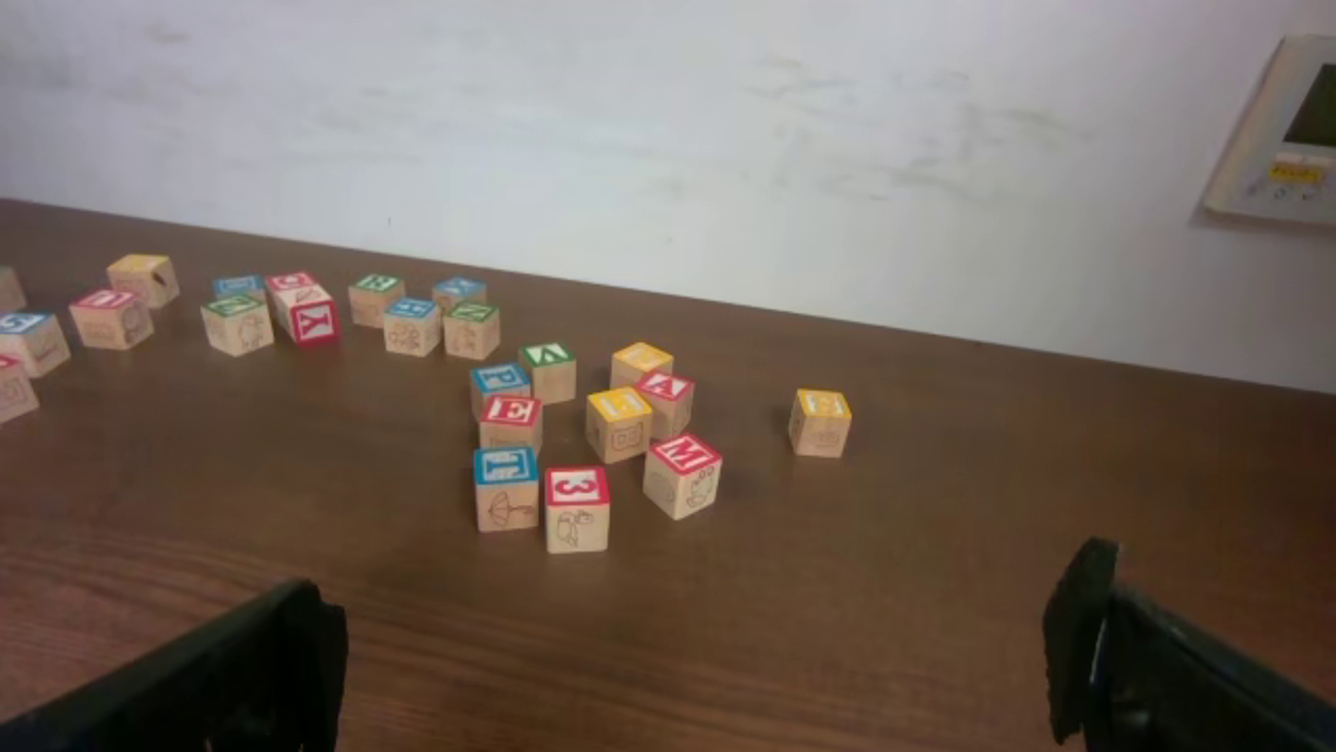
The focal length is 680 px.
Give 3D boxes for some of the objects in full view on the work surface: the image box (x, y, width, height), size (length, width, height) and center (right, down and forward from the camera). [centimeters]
wooden alphabet block: [545, 468, 67, 86]; [3.2, 2.4, 3.0]; [-4.6, 6.9, 34.1] cm

